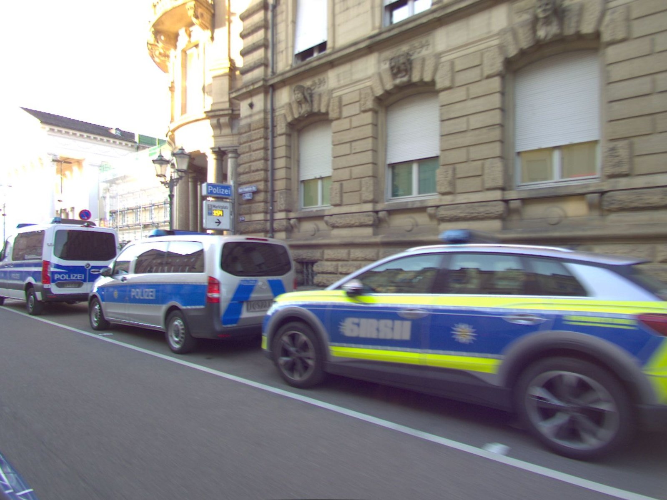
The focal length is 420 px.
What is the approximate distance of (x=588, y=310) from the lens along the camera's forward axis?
3.15 metres

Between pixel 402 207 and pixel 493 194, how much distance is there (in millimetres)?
2426

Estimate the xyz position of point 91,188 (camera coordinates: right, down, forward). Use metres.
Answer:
(-35.16, -8.70, 59.31)

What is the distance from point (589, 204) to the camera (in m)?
8.75

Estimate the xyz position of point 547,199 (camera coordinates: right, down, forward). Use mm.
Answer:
(4688, -1069, 9255)

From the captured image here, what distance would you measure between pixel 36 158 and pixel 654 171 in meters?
70.3

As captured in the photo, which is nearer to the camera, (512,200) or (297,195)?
(512,200)

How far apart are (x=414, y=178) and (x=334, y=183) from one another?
2472 mm

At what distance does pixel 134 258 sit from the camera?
298 inches

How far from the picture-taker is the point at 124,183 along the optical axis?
173ft

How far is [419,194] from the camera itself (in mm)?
11628

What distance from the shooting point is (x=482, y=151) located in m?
9.89

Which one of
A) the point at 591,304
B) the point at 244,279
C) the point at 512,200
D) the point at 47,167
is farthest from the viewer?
the point at 47,167

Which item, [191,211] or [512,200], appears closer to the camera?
[512,200]

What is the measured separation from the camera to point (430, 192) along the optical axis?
1142 centimetres

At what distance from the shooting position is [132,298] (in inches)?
284

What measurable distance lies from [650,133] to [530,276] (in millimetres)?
6607

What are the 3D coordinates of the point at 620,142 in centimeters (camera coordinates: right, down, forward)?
(551, -202, 816)

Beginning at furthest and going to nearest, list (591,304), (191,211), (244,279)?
(191,211) > (244,279) > (591,304)

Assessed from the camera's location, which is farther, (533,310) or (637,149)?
(637,149)

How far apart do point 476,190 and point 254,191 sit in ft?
25.3

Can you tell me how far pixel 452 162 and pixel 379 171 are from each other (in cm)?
234

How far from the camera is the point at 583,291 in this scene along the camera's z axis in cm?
322
